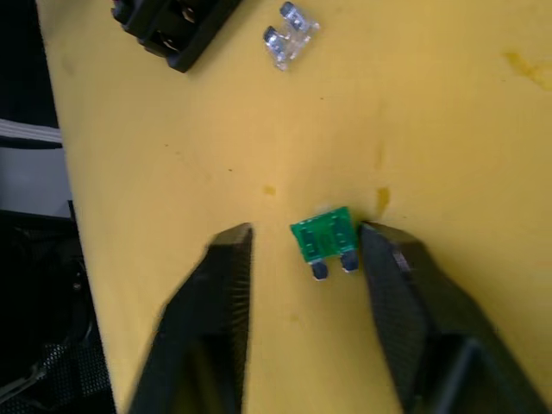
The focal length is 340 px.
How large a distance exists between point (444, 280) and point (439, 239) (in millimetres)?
21

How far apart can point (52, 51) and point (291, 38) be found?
0.824 ft

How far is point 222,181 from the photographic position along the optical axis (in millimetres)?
133

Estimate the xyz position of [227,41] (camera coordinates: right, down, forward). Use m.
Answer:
(-0.020, -0.066, 0.136)

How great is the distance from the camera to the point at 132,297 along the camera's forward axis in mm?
174

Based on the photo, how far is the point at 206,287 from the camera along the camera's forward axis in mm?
68

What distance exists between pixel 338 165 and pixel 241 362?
2.40 inches

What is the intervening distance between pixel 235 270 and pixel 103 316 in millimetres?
162

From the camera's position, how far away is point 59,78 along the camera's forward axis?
0.838ft

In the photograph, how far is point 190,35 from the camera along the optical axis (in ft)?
0.451

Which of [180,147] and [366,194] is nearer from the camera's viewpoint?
[366,194]

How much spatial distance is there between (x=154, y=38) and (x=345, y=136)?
0.091 metres

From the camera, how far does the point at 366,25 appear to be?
9.8 centimetres

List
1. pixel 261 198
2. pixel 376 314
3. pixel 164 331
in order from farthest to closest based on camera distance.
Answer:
1. pixel 261 198
2. pixel 376 314
3. pixel 164 331

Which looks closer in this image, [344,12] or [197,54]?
[344,12]

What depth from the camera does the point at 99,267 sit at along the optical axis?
0.665 ft

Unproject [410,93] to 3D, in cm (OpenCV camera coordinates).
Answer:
(3.6, -3.0, 9.0)

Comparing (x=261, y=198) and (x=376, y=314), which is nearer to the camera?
(x=376, y=314)

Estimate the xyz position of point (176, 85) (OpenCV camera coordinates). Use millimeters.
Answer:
(-46, -56, 157)

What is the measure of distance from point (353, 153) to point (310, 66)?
0.033m

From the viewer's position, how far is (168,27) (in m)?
0.133

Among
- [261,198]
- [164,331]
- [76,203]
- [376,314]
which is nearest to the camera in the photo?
[164,331]

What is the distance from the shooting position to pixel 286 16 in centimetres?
11.3
